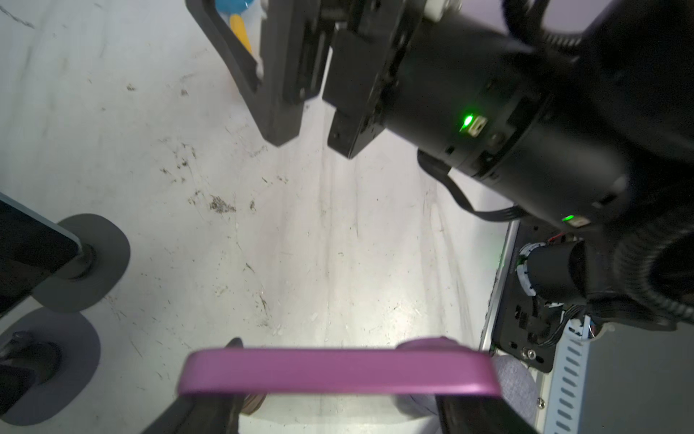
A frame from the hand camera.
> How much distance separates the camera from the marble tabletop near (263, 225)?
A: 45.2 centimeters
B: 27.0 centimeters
B
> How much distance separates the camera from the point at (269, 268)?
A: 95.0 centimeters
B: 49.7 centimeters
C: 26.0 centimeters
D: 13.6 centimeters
C
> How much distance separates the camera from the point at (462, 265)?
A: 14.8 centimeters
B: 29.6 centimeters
B
